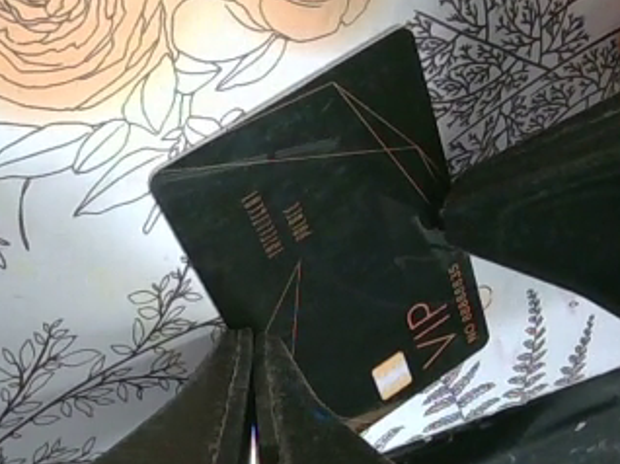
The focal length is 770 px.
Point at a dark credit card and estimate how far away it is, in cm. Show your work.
Position in the image: (303, 213)
Edge pixels: (225, 318), (448, 185)
Size in pixels = √((448 - 225)² + (318 - 185)²) = 260 px
Real size ≈ 5.3 cm
Depth = focal length × real size / size in pixels = 770 × 5.3 / 260 = 15.7 cm
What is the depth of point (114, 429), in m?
0.147
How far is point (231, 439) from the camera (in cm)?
9.3
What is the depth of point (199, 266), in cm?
13.9
